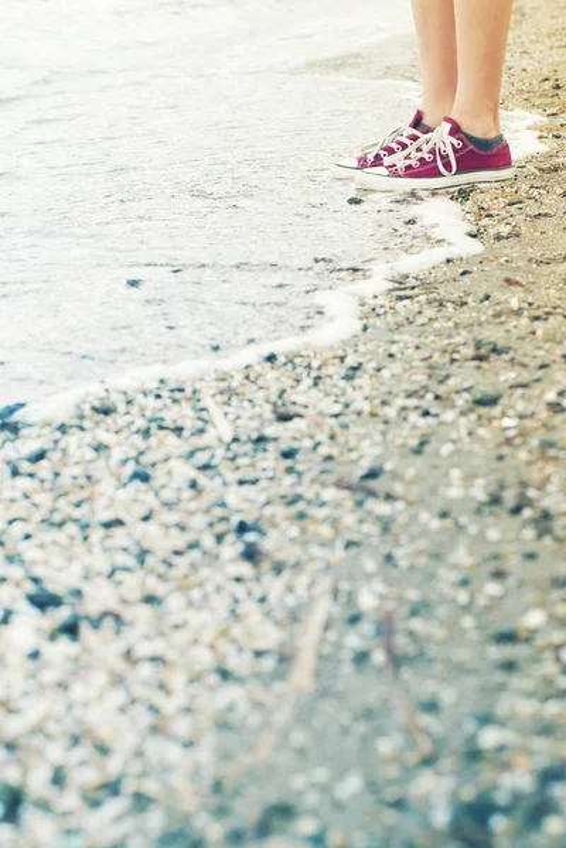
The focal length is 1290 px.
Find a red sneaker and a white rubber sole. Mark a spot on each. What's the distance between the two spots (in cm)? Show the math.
Red sneaker: at (439, 164), depth ≈ 209.6 cm
White rubber sole: at (428, 183), depth ≈ 209.8 cm
Gap across the image ≈ 3.5 cm
Depth gap = 209.8 - 209.6 = 0.2 cm
Total distance = √(gap across the image² + depth gap²) = √(3.5² + 0.2²) = 3.5 cm
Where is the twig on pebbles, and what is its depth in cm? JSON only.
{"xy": [293, 686], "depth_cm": 124.0}
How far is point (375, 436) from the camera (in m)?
1.47
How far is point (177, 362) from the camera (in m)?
1.63
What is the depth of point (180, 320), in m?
1.72
